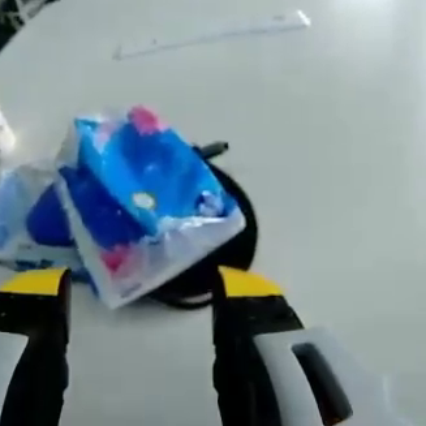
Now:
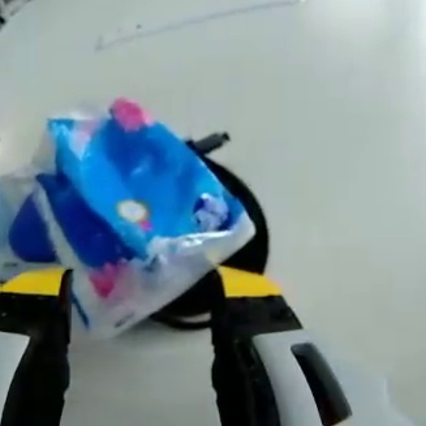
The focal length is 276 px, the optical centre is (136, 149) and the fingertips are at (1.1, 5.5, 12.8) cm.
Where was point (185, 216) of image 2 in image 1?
[188, 207]
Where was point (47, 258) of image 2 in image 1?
[63, 242]
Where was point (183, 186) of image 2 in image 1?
[187, 183]
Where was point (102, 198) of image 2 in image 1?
[119, 188]
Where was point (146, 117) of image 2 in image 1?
[159, 124]
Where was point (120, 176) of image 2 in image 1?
[134, 172]
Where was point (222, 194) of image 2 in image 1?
[220, 193]
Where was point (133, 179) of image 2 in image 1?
[145, 174]
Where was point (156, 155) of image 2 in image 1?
[166, 156]
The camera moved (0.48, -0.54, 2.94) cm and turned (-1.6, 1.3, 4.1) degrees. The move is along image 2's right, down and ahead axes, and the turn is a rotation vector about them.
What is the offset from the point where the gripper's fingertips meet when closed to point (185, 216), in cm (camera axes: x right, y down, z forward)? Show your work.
Same point in image 1: (188, 207)
Lens distortion: small
Without the rotation = (188, 207) rotated by (1.6, -1.3, -4.1) degrees = (185, 195)
Parallax in y = 195 - 216 = -21 px
Pixels from centre = 195 - 149 = 46 px
Depth = (focal length * move down - pixels from centre * move ahead) / parallax = (276 * (-0.54) - 46 * 2.94) / (-21) = (-149.04 - 135.24) / (-21) = -284.28 / (-21) = 13.5 cm
Right of the camera ~ 2.5 cm
Down from the camera ~ 3.4 cm
From the fingertips = (right, down, depth) - fingertips = (2.5, 3.4, 13.5) - (1.1, 5.5, 12.8) = (1.4, -2.1, 0.7) cm
Would the fingertips close on that exact spot? no
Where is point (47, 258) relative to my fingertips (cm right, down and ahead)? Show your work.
Same point in image 1: (63, 242)
Lens distortion: too large to triangulate
Depth by eye ~ 19.1 cm
Right of the camera ~ -6.8 cm
Down from the camera ~ 8.3 cm
From the fingertips = (right, down, depth) - fingertips = (-6.8, 8.3, 19.1) - (1.1, 5.5, 12.8) = (-7.9, 2.8, 6.3) cm
Would the fingertips close on that exact spot? no
